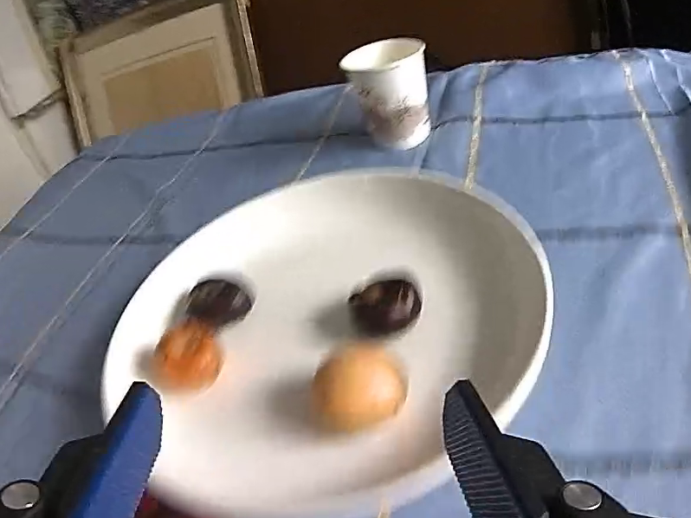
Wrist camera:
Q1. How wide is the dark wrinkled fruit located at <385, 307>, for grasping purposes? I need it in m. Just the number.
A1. 0.039

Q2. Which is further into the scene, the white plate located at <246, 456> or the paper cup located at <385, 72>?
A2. paper cup

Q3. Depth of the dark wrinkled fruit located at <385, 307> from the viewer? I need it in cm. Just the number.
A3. 28.4

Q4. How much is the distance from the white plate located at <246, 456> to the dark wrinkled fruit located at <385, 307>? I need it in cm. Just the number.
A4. 10.7

